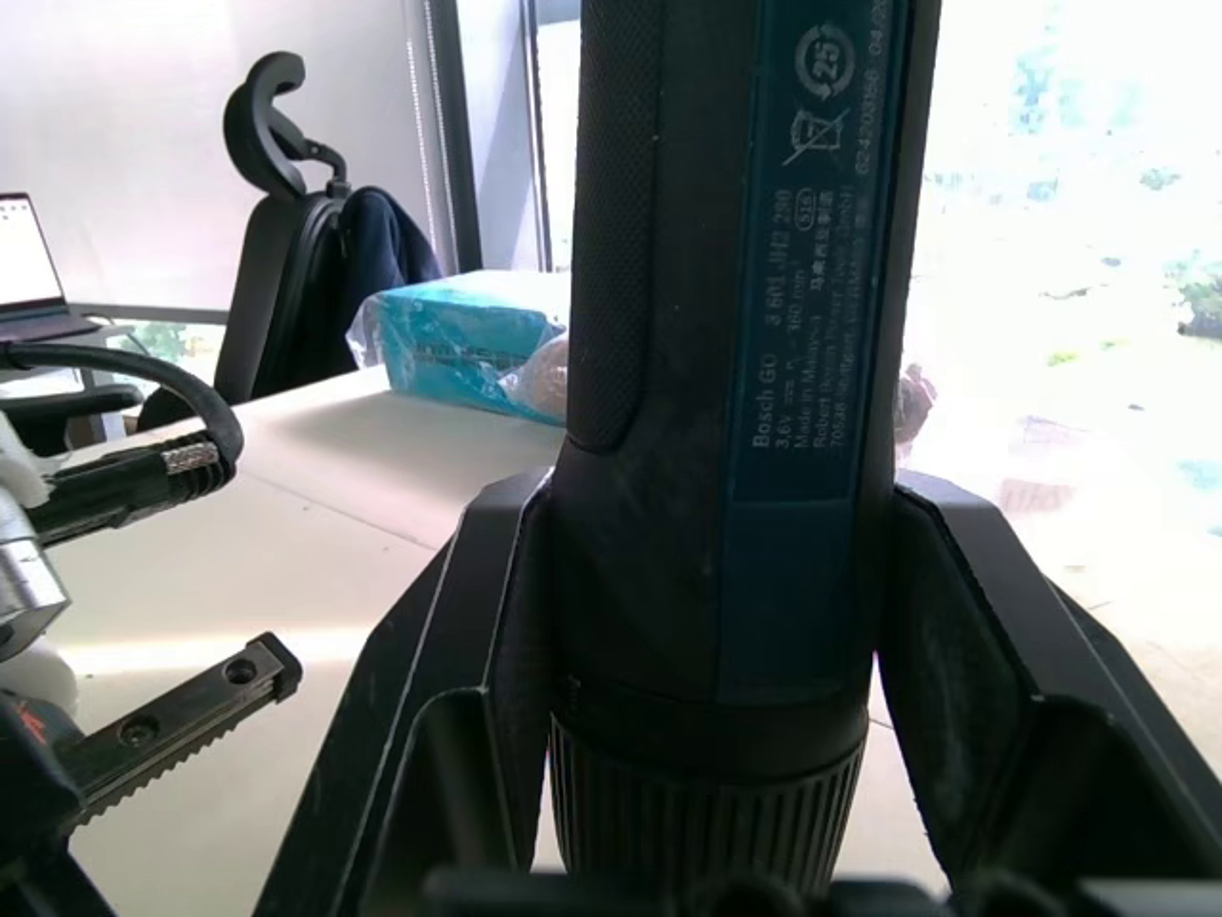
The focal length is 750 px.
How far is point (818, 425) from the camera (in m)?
0.07
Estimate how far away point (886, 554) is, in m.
0.08
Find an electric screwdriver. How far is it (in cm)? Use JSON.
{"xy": [753, 128], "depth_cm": 6.2}
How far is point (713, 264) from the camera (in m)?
0.07
